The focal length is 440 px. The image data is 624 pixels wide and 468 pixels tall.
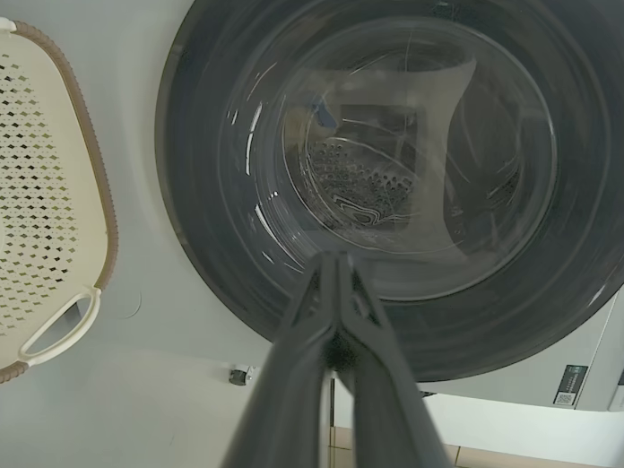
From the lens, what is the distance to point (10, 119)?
454 mm

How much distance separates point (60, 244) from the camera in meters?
0.514

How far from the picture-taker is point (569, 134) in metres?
0.371

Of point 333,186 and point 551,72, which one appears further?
point 333,186

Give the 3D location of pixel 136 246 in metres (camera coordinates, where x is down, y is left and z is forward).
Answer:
(0.015, 0.215, 0.548)

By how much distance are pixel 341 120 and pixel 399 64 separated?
81 millimetres

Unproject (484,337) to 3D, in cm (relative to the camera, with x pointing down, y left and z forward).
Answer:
(10.7, -17.7, 45.2)

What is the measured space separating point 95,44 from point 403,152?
0.333 metres

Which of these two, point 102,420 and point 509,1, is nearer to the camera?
point 509,1

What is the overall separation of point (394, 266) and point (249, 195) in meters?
0.182

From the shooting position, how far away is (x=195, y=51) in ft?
1.290

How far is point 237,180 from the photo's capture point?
0.462 metres

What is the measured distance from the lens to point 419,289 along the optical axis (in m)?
0.499

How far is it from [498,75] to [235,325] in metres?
0.418

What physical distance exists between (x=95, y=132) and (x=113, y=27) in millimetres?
118

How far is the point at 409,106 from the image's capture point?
0.419 m

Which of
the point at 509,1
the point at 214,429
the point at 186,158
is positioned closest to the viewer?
the point at 509,1

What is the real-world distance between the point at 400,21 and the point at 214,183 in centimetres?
23.8

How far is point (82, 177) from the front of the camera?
19.11 inches

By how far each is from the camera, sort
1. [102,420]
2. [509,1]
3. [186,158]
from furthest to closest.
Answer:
1. [102,420]
2. [186,158]
3. [509,1]

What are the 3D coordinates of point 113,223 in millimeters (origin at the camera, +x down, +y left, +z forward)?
(-12, 228, 511)

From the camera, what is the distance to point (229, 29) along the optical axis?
384 millimetres

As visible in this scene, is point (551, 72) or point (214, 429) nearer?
point (551, 72)
